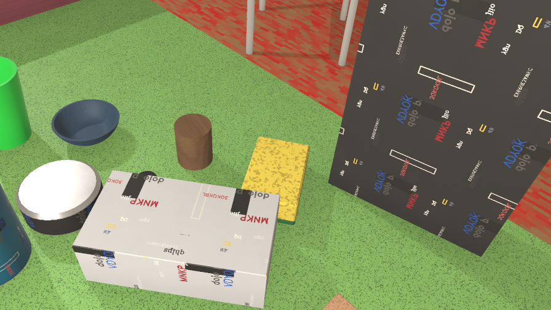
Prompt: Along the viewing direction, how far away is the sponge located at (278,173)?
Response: The sponge located at (278,173) is at a depth of 52.5cm.

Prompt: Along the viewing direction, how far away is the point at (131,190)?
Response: The point at (131,190) is at a depth of 46.0cm.

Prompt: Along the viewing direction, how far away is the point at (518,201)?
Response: The point at (518,201) is at a depth of 43.8cm.

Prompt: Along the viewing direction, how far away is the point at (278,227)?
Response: The point at (278,227) is at a depth of 51.4cm.

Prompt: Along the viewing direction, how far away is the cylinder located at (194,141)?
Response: The cylinder located at (194,141) is at a depth of 53.3cm.

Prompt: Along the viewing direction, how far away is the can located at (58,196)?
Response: The can located at (58,196) is at a depth of 48.0cm.

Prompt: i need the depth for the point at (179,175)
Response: The depth of the point at (179,175) is 55.9cm.

